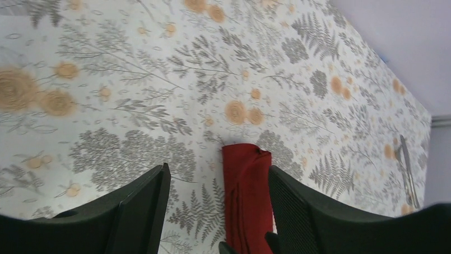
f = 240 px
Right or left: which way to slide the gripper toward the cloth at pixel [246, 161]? right
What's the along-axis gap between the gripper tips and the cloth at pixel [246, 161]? around 12.8 centimetres
